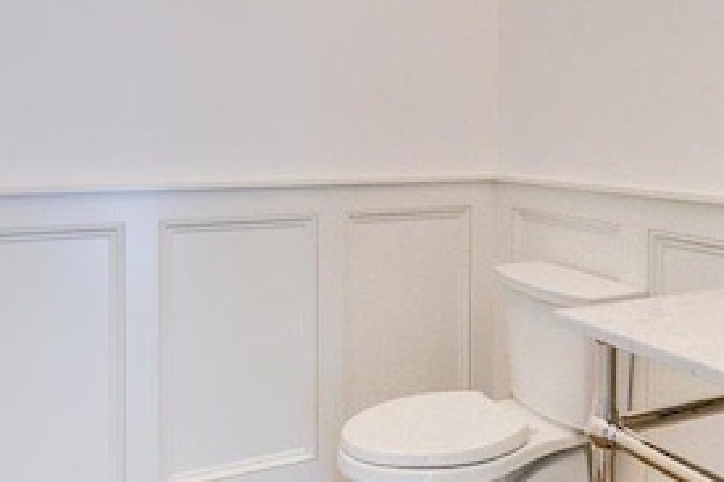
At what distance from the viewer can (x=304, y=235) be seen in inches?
84.6

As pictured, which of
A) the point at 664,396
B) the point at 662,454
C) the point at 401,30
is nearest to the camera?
the point at 662,454

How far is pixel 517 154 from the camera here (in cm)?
227

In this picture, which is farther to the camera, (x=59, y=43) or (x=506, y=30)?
(x=506, y=30)

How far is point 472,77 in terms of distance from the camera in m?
2.31

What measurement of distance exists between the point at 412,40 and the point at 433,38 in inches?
3.0

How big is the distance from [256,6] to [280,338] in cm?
96

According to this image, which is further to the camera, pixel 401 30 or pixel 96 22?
pixel 401 30

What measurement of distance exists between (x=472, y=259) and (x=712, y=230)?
903mm

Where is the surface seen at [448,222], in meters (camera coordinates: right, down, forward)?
(0.29, -0.07, 2.34)

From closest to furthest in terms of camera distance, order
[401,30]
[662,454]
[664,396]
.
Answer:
[662,454] → [664,396] → [401,30]

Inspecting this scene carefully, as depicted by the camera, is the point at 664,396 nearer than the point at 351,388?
Yes

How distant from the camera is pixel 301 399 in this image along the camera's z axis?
86.8 inches

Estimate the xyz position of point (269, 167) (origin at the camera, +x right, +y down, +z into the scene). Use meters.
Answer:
(-0.26, -0.22, 2.09)

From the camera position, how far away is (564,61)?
202 centimetres

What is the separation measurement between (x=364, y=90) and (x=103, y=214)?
819mm

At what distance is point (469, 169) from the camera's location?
7.71ft

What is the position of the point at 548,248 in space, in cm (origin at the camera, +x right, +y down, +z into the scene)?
(56, 1, 215)

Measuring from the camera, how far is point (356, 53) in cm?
214

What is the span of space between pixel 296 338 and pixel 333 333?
0.11 metres

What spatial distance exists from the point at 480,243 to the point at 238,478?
39.9 inches

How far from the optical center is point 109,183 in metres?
1.92

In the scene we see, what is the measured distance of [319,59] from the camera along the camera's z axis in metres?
2.10
